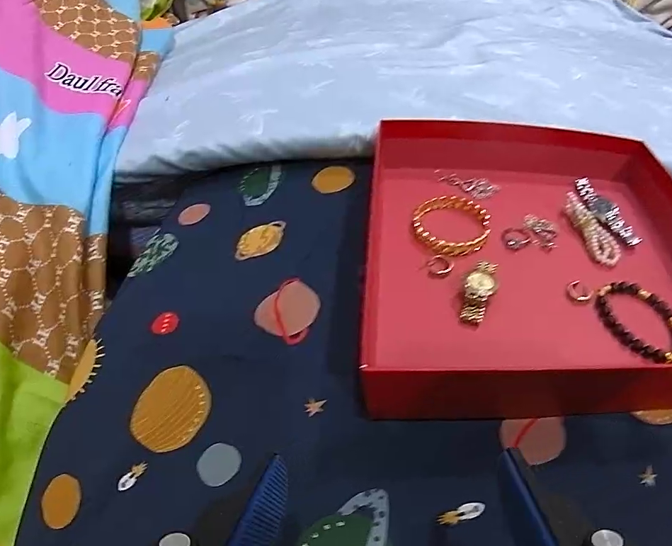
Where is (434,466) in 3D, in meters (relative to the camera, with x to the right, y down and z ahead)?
(0.046, 0.092, 0.191)

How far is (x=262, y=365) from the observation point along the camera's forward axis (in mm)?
247

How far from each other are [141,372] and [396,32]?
0.576 metres

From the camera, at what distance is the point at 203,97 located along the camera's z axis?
1.499 feet

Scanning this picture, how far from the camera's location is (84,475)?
0.207 m

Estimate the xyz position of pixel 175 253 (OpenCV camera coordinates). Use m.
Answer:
(-0.130, -0.019, 0.336)

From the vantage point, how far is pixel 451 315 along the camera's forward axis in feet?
0.833

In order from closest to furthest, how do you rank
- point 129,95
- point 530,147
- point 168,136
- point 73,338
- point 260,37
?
point 73,338 → point 530,147 → point 168,136 → point 129,95 → point 260,37

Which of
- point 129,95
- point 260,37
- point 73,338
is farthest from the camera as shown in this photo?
point 260,37

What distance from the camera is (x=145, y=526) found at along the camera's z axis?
183 millimetres

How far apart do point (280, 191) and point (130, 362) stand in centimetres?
18.9

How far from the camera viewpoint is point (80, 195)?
0.355 meters

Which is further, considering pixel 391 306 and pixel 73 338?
pixel 73 338

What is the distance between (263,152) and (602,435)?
0.340 m

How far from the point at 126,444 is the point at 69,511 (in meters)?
0.057

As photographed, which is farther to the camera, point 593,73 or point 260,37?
point 260,37

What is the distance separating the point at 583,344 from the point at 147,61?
0.638 m

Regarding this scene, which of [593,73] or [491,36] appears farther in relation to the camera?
[491,36]

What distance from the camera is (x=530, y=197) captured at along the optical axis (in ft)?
1.081

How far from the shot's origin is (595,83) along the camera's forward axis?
1.467 ft

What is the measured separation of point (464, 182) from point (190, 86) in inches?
14.19

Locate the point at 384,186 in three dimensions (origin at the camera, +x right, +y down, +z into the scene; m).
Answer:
(0.038, -0.072, 0.354)

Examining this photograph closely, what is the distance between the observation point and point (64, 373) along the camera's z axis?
29.7 centimetres
